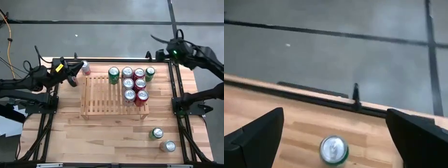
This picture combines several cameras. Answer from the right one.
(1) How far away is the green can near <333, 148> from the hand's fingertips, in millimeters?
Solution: 245 mm
